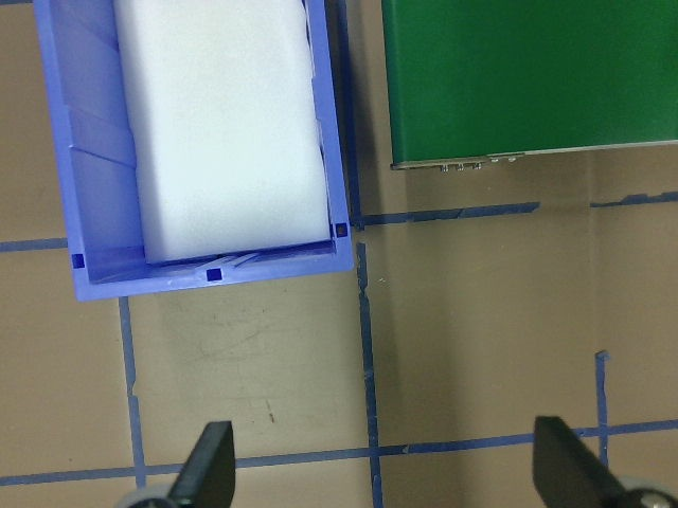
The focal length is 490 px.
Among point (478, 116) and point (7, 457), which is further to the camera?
point (7, 457)

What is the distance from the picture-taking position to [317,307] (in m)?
0.494

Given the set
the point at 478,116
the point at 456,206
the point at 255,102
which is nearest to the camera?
the point at 478,116

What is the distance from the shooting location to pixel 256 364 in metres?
0.497

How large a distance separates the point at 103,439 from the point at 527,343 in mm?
443

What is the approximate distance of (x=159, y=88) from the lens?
448 mm

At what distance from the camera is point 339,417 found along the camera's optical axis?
1.644 feet

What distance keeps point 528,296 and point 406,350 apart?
0.135 meters

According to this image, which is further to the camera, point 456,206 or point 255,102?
point 456,206

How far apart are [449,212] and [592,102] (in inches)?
6.12

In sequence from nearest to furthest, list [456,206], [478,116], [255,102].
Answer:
[478,116]
[255,102]
[456,206]

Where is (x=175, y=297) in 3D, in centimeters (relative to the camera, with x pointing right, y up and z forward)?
(-16.9, -4.4, 49.2)

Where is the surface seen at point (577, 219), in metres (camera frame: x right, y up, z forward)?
(0.235, 0.035, 0.491)

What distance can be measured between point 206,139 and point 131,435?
0.309 metres

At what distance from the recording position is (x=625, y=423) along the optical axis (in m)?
0.505

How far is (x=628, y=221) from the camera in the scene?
49.2 cm

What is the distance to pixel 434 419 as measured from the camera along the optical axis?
502 mm

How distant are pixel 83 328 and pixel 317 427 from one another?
0.841 ft

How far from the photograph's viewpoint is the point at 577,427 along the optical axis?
0.504 meters

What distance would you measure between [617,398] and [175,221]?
475mm

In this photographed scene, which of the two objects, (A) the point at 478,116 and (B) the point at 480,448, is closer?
(A) the point at 478,116

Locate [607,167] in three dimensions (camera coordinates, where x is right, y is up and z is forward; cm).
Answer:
(26.3, 8.7, 48.8)

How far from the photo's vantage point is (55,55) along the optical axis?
0.347 m
